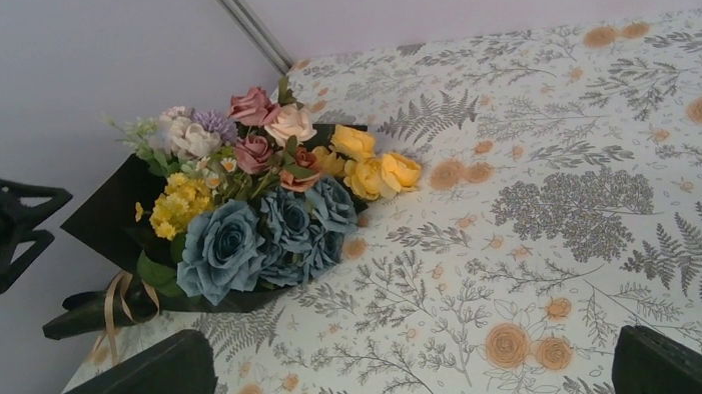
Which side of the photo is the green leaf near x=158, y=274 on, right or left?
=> left
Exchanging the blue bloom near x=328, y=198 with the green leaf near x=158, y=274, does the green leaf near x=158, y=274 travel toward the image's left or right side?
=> right
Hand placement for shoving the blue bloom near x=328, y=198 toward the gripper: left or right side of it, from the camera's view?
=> left
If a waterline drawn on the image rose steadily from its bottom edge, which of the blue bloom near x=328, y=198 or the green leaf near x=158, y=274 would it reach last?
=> the blue bloom
